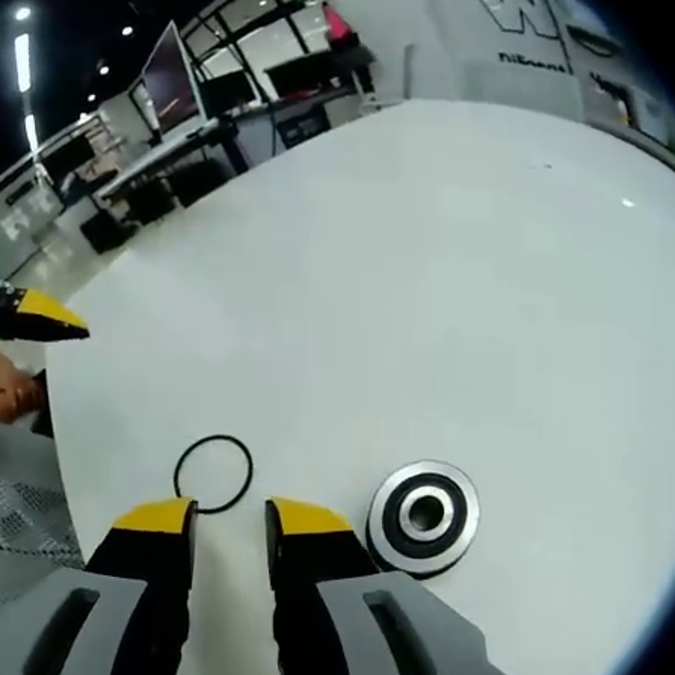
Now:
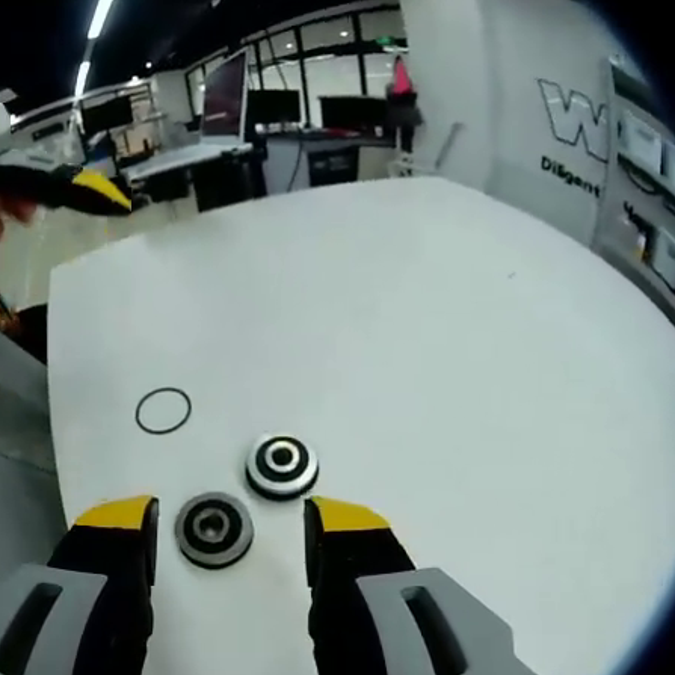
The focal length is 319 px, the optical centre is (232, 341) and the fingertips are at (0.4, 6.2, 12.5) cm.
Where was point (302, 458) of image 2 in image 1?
[458, 510]
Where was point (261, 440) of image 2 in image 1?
[386, 490]
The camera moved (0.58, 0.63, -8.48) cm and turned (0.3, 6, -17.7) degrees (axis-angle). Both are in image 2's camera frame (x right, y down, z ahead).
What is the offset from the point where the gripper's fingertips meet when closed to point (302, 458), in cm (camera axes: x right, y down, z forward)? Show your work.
Match in image 1: (458, 510)
Lens distortion: too large to triangulate
Depth by eye ≈ 17.1 cm
Right of the camera ≈ 4.0 cm
Down from the camera ≈ 6.7 cm
Offset = (right, down, depth) − fingertips = (4.0, 6.7, 17.1) − (0.4, 6.2, 12.5) = (3.6, 0.5, 4.6) cm
Between the fingers? no
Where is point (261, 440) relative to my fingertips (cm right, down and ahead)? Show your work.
Match in image 1: (386, 490)
Lens distortion: too large to triangulate
Depth by eye ≈ 18.5 cm
Right of the camera ≈ 1.8 cm
Down from the camera ≈ 5.9 cm
Offset = (right, down, depth) − fingertips = (1.8, 5.9, 18.5) − (0.4, 6.2, 12.5) = (1.4, -0.3, 6.0) cm
Between the fingers? no
